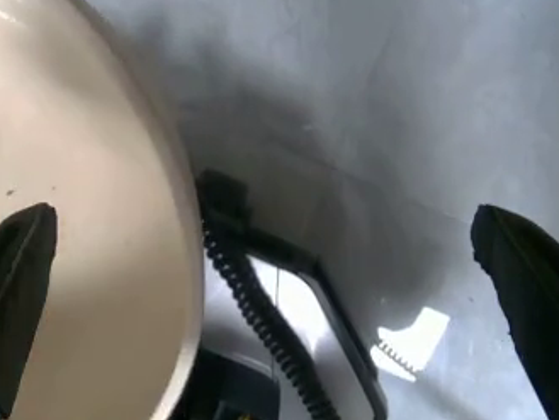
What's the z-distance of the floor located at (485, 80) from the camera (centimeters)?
59.9 centimetres.
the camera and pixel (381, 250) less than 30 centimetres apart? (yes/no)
No.
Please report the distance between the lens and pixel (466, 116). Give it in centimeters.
60.8 centimetres.
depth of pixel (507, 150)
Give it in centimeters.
61.0 centimetres.
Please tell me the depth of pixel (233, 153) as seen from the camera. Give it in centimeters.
65.4 centimetres.
